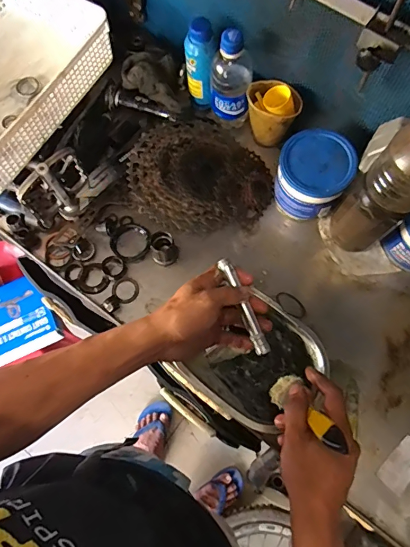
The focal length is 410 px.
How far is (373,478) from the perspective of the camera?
0.524m

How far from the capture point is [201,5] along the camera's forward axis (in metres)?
0.603

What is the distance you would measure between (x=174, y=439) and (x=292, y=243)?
0.938m

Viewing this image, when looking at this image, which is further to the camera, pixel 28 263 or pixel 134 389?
pixel 134 389

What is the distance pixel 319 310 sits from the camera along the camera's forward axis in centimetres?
60.5

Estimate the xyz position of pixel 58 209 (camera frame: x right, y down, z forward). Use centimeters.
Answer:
(-21.5, -9.3, 59.9)

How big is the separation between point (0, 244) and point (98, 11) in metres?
0.672

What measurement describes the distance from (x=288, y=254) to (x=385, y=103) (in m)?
0.239

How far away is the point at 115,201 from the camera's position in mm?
641

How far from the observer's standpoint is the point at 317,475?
0.406 metres

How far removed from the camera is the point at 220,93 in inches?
24.13

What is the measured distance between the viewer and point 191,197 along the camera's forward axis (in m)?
0.627

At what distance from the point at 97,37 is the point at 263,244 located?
0.397 metres

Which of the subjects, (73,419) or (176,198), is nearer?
(176,198)

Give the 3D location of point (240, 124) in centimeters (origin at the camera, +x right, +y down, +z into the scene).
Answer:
(6.0, -25.0, 68.8)

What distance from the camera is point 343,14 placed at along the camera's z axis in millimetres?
448

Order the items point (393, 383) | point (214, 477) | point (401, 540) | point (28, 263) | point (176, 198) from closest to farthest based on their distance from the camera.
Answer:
1. point (401, 540)
2. point (393, 383)
3. point (176, 198)
4. point (28, 263)
5. point (214, 477)

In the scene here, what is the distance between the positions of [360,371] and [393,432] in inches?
3.35

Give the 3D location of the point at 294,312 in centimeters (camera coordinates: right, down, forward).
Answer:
(12.6, 5.5, 57.8)

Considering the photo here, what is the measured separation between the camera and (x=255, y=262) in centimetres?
63.2

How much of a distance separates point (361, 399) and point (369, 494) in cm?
11.4

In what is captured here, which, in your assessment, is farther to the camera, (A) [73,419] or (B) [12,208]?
(A) [73,419]

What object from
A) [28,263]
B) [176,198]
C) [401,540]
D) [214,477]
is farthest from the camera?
[214,477]
